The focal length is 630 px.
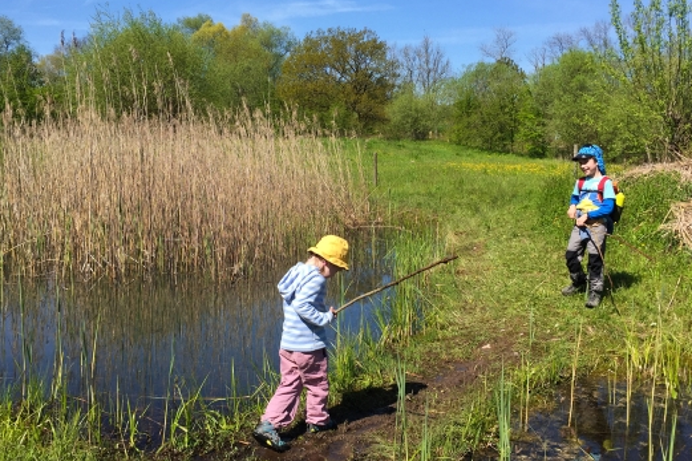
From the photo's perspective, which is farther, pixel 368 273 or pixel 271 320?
pixel 368 273

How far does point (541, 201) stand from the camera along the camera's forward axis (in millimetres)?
12186

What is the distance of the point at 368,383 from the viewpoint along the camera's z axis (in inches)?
193

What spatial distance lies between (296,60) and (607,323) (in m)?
41.2

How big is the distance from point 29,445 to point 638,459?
3.60 metres

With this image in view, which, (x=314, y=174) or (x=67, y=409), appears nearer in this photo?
(x=67, y=409)

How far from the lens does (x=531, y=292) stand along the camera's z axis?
7.06 meters

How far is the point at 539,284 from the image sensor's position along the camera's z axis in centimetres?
735

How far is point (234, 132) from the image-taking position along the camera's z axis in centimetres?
978

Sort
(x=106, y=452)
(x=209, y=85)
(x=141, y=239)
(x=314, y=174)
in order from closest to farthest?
(x=106, y=452)
(x=141, y=239)
(x=314, y=174)
(x=209, y=85)

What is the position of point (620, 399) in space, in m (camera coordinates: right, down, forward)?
(2.01, 1.23, 4.59)

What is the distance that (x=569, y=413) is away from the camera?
14.3 ft

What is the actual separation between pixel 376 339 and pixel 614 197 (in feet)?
8.90

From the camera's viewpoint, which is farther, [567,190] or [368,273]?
[567,190]

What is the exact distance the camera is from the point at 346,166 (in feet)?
39.0

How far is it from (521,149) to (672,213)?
1410 inches

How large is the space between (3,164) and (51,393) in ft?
16.9

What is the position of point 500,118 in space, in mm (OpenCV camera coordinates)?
(9984, -7232, 40733)

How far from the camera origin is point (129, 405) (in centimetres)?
439

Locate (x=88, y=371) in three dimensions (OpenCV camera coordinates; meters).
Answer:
(-2.17, 1.19, 5.27)

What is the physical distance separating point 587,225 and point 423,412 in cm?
312

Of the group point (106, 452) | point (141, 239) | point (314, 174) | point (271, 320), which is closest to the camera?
point (106, 452)

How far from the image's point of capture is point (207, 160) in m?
8.52
